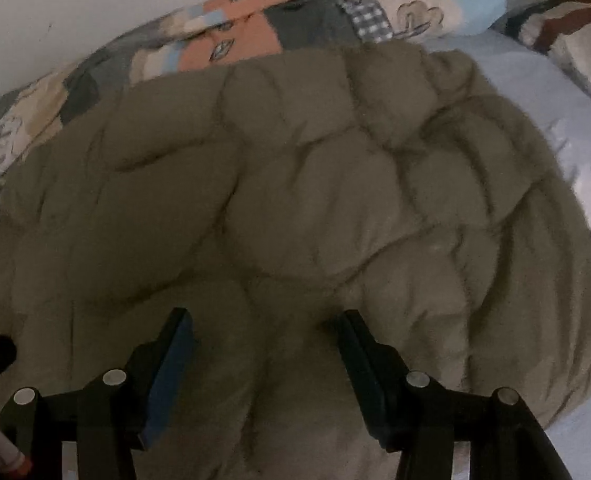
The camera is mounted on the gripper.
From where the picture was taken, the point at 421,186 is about 0.165 meters away.
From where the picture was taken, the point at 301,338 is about 0.127 meters away.
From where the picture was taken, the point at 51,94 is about 0.451 meters away.
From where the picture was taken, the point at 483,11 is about 0.372 meters away.
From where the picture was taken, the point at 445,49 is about 0.432 meters away.
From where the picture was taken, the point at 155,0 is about 0.684 meters away.
